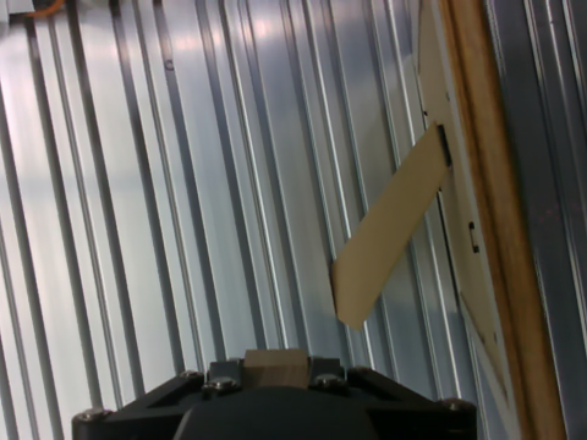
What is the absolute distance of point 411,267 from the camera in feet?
1.786

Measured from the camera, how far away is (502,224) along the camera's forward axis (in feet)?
0.703

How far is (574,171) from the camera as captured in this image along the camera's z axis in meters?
0.566

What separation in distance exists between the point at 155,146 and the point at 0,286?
7.53 inches

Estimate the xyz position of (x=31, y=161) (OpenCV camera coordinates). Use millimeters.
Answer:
(-243, -54, 509)

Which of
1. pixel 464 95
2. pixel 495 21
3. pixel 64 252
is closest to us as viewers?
pixel 464 95

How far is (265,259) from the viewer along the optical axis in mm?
531

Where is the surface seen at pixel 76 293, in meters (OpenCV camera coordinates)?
(-0.202, 0.069, 0.512)

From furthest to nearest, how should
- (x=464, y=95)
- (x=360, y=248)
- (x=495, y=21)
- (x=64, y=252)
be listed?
1. (x=495, y=21)
2. (x=64, y=252)
3. (x=360, y=248)
4. (x=464, y=95)

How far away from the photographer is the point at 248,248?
52.9 cm

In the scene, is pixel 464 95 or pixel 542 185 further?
pixel 542 185

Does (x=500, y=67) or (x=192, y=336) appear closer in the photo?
(x=192, y=336)

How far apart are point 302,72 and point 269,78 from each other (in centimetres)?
3.3

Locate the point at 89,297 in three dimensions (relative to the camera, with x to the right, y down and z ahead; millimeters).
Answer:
(-190, 72, 514)

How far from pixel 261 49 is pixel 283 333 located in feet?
0.901

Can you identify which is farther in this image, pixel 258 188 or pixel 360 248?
pixel 258 188

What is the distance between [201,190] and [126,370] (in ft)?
0.600

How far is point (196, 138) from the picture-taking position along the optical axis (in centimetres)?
52.6

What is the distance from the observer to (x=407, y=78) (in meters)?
0.547

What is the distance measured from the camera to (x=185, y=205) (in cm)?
52.4

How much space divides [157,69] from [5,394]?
1.088 ft

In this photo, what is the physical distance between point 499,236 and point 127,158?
0.390 m

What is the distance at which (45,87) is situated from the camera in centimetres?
51.2
